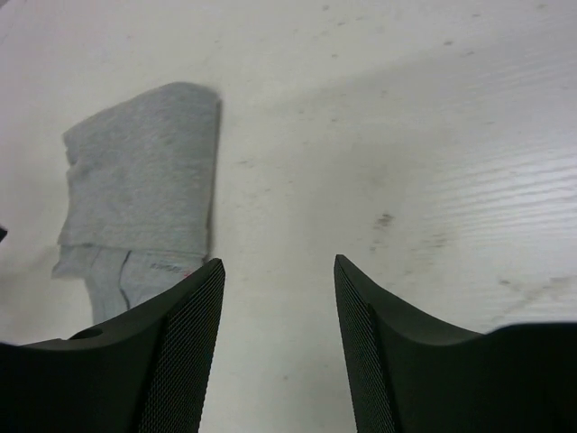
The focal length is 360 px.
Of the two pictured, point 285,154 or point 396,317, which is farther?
point 285,154

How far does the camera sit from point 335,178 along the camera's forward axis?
0.746 feet

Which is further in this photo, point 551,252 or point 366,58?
point 366,58

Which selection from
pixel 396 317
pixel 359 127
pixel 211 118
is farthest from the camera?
pixel 211 118

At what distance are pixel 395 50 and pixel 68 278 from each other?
0.369 metres

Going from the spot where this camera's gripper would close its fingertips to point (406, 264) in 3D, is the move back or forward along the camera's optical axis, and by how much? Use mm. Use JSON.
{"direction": "forward", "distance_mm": 49}

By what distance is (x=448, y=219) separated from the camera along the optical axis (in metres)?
0.190

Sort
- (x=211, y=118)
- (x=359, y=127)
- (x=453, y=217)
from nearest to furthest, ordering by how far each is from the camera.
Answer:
(x=453, y=217) < (x=359, y=127) < (x=211, y=118)

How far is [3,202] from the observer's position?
46.6 centimetres

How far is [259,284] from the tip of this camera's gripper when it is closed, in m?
0.100

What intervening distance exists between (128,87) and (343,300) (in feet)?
1.109

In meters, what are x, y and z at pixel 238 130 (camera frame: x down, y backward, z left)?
(-0.069, -0.275, 0.040)

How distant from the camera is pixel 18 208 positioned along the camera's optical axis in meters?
0.441

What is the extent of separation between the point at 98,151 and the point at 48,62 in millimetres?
246

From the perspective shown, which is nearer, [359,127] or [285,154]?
[359,127]

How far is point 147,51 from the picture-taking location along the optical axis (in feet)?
1.155

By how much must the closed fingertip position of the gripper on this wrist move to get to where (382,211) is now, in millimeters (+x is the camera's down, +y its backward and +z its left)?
(-24, -60, -59)

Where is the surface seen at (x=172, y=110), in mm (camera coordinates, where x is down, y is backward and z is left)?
(-82, -265, 88)

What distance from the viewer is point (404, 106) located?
212mm

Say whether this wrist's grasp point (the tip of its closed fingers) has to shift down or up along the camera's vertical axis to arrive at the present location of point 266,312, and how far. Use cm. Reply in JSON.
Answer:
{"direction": "down", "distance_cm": 4.3}

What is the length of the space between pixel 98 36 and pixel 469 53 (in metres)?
0.401

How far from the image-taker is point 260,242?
249mm

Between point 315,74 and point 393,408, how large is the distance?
8.92 inches

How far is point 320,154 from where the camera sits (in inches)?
9.28

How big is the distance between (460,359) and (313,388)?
190 mm

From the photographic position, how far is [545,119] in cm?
17.4

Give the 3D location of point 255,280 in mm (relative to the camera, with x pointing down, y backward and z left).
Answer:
(42, -246, 24)
